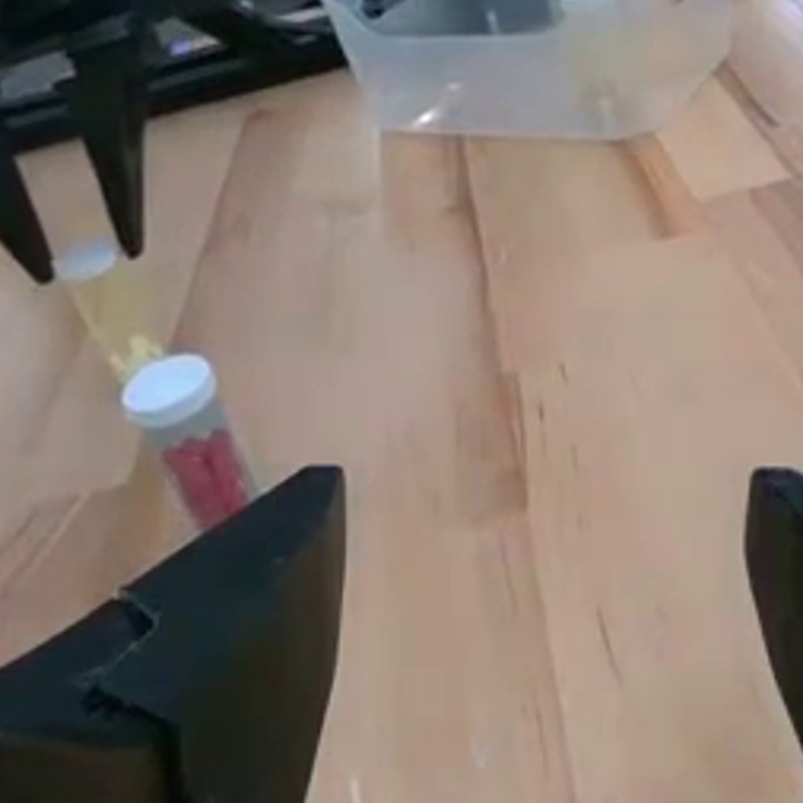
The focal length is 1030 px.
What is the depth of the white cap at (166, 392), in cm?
28.0
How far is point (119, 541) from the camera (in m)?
0.338
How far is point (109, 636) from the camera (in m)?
0.067
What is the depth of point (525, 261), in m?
0.425
